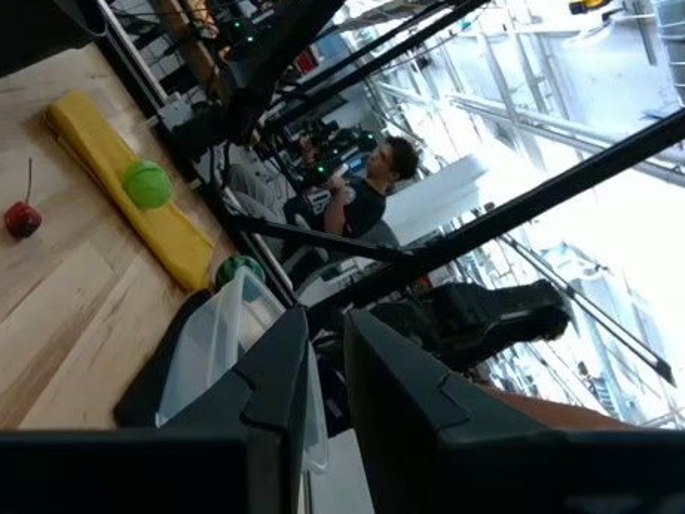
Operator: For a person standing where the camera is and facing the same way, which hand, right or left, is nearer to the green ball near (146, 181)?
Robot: left
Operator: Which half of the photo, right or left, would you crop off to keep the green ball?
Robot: right
